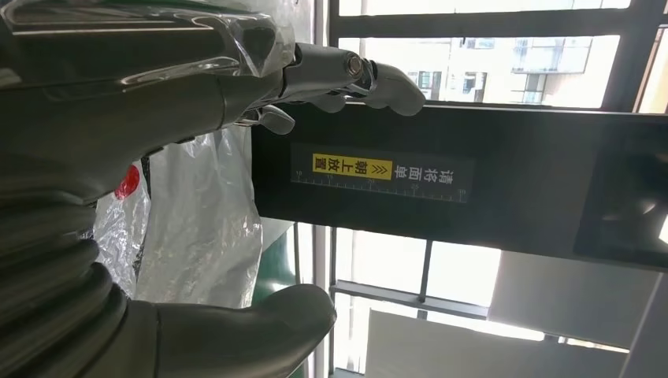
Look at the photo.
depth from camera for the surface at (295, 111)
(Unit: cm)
41.5 cm.
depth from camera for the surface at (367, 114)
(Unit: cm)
39.0 cm.
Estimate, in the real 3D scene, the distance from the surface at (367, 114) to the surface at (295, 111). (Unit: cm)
9.0 cm.
